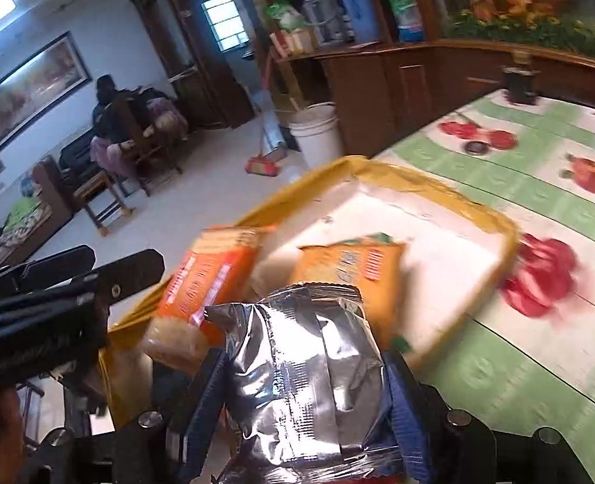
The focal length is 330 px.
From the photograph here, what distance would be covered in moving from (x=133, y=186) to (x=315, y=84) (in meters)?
2.33

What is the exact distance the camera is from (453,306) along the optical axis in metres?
0.20

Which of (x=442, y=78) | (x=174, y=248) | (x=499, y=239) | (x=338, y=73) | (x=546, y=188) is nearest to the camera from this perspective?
(x=499, y=239)

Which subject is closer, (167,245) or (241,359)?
(241,359)

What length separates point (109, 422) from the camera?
0.702 feet

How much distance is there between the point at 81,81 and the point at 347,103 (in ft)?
14.26

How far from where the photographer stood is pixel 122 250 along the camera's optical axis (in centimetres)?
220.9

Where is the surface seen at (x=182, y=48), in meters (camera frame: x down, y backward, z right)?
(-2.776, -3.887, -1.628)

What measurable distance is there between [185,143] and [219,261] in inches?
163.00

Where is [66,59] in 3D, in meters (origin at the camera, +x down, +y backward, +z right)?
(-2.764, -3.369, -3.352)

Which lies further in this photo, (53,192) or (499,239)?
(53,192)

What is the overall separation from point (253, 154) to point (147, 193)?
1132mm

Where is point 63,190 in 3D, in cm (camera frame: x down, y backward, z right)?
(-74.9, -352.3, -309.2)

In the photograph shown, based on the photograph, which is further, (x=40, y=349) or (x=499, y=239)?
(x=499, y=239)

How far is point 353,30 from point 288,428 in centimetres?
171.6

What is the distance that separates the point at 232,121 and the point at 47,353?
3.87 m

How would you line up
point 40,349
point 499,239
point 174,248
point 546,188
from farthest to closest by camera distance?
point 174,248
point 546,188
point 499,239
point 40,349

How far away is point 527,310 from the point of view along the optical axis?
6.98 inches

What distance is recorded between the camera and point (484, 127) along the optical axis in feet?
1.25

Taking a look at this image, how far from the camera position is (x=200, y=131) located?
4.12 meters

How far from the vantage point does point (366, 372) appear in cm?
9.9

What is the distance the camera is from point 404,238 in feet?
0.87

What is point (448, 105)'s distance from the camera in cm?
125.7
